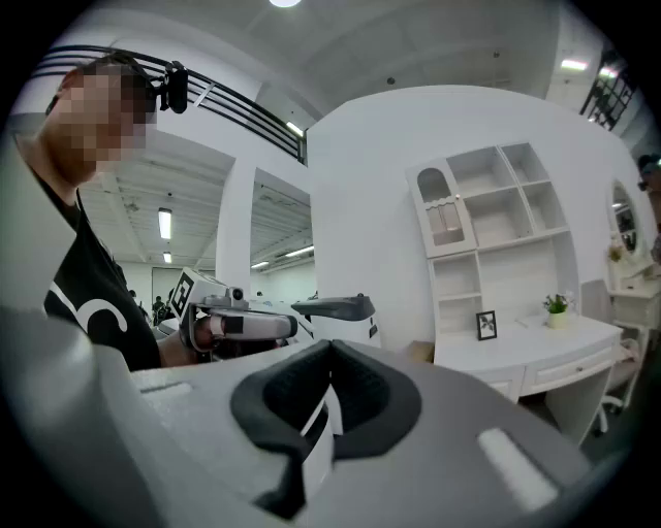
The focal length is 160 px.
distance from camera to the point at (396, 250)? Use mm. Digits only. 1221
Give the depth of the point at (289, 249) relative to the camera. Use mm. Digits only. 4236
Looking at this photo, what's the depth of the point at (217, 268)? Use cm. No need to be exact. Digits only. 105
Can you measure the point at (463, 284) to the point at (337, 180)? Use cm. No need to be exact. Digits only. 157
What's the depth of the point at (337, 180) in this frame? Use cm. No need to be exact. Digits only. 165
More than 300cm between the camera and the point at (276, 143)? Nope.
